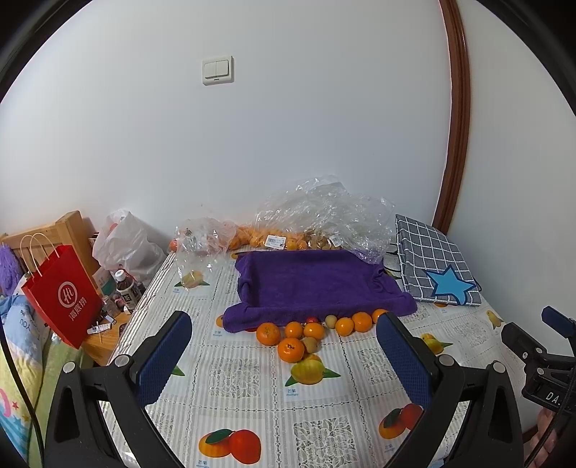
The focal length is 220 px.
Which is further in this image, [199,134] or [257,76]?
[199,134]

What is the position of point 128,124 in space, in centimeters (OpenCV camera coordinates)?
(-49.9, -40.4, 49.3)

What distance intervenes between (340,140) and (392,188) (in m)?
0.250

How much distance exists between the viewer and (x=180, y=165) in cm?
59.7

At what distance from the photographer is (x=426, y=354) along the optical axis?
68 millimetres

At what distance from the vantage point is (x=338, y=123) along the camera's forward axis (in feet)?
1.835

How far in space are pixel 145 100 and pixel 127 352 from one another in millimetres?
679

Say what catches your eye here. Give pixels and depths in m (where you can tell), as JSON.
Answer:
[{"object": "red paper bag", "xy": [61, 288]}, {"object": "purple towel-lined tray", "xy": [309, 281], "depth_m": 0.510}]

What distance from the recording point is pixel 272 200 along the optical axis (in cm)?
66.5

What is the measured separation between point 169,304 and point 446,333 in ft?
1.969

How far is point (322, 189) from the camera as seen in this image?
0.654m

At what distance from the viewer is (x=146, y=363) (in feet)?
0.209

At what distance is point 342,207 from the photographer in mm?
602

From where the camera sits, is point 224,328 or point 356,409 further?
point 224,328

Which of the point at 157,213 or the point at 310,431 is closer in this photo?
the point at 310,431

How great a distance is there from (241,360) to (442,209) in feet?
2.725

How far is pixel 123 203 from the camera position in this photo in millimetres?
638

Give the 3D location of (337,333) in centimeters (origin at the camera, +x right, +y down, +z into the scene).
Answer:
(9.7, 15.4, 37.9)
